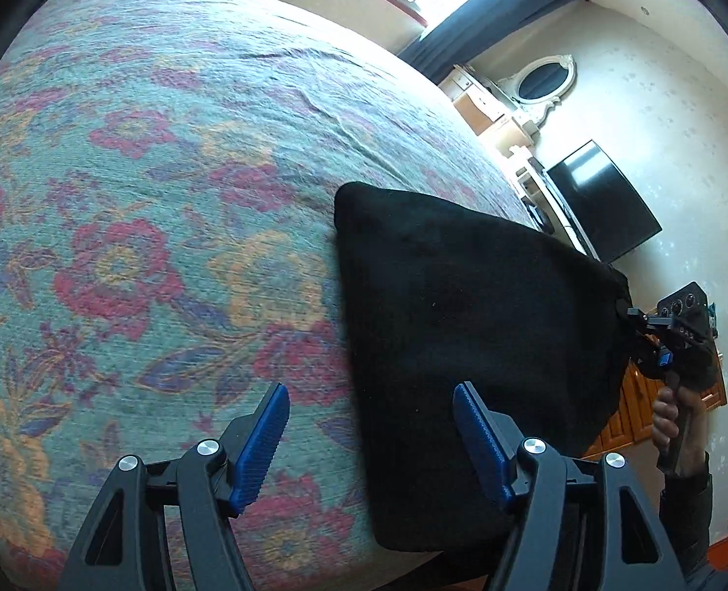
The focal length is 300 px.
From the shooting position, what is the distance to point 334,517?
0.12 metres

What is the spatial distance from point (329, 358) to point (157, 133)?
0.22m

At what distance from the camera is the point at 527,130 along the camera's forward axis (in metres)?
1.97

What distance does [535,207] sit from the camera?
173.0 cm

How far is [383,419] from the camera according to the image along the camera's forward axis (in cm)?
15.5

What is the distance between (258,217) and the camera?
0.633 ft

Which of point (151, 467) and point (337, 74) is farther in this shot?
point (337, 74)

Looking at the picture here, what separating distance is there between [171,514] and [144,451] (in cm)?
3.0

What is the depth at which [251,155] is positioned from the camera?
218 mm

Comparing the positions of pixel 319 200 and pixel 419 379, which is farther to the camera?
pixel 319 200

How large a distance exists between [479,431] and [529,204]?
207.8 centimetres

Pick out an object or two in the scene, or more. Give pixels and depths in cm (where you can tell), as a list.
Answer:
- dark television (599,199): 137.4 cm
- oval mirror (543,78)
- floral bedspread (150,204): 14.4 cm
- wooden cabinet (629,403)

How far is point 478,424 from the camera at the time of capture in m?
0.09

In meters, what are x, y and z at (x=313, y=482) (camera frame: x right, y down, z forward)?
(-0.026, 0.094, 0.129)

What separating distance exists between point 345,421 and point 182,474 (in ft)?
0.37

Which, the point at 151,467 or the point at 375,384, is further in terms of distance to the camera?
the point at 375,384

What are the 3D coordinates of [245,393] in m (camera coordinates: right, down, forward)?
(-0.058, 0.048, 0.134)

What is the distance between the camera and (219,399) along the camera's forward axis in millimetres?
124
